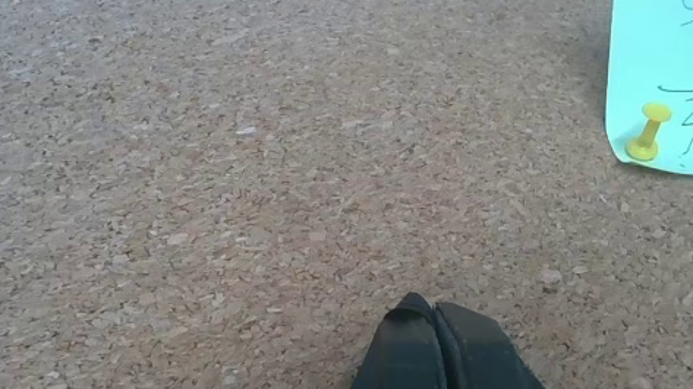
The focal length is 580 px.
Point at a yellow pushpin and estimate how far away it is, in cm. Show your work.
Position in the image: (643, 149)
Edge pixels: (637, 159), (662, 105)
Span in pixels = sqrt((662 - 637)^2 + (159 - 105)^2) = 60 px
Physical span: about 1.4 cm
Distance = focal length * physical span / span in pixels = 580 * 1.4 / 60 = 13.5 cm
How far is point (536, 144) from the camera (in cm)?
14.4
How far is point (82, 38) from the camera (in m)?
0.154
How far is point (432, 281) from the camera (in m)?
0.114
